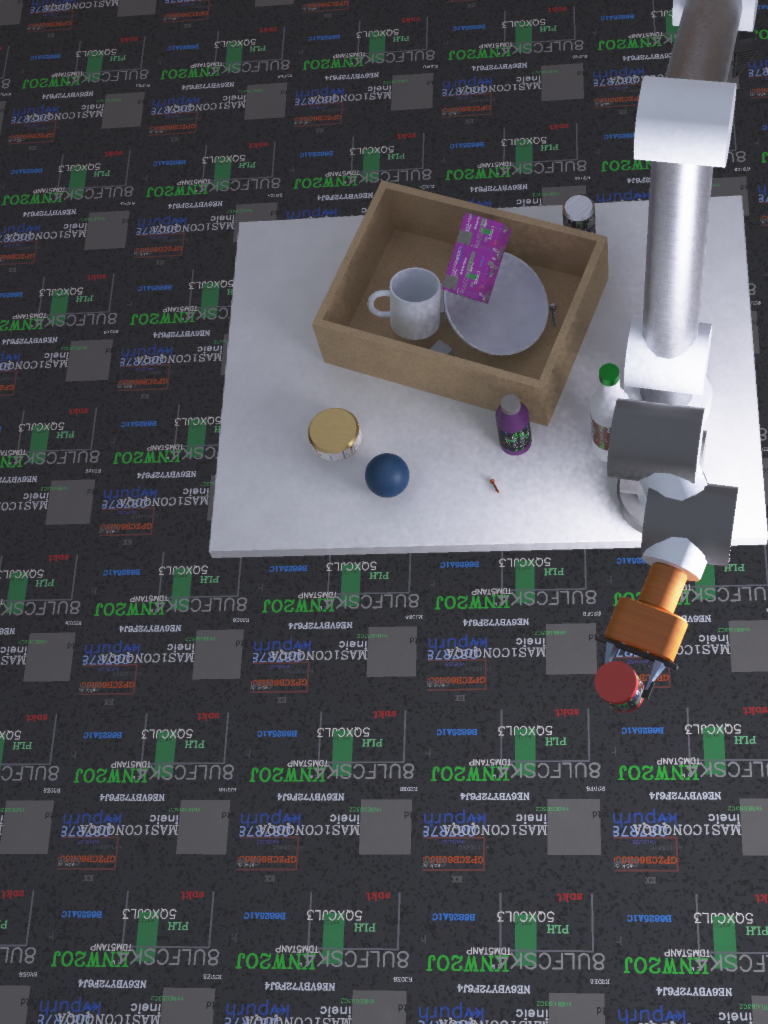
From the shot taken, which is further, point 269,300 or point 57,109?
point 57,109

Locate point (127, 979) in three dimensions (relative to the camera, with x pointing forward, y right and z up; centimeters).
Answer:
(320.6, -50.9, -92.8)

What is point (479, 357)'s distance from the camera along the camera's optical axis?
268.7cm

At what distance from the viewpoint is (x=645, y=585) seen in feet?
7.023

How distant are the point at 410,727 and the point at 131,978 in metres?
0.749

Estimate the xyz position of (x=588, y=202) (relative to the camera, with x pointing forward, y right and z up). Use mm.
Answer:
(2634, 334, 505)

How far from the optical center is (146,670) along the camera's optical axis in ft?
11.463

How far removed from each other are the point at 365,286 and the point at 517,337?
283 millimetres

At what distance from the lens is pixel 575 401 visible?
2.629 metres

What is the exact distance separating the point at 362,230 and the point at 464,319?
8.90 inches

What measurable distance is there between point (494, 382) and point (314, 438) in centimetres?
30.9

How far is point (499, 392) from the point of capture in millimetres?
2576

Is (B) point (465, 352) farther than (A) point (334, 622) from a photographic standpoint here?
No

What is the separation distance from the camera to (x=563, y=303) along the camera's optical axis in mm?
2710

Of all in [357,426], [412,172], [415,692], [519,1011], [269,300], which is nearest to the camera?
[357,426]

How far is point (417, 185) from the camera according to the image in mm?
3964

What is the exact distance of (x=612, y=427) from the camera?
2119 millimetres
